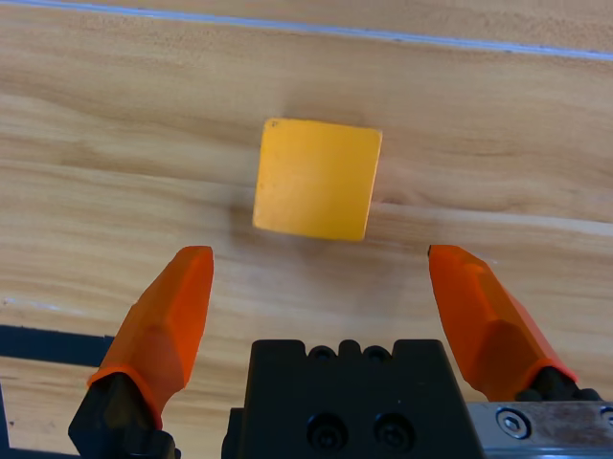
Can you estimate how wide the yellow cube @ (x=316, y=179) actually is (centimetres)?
Around 3.9 centimetres across.
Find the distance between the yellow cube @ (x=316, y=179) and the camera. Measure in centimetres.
It's about 12.5 centimetres away.
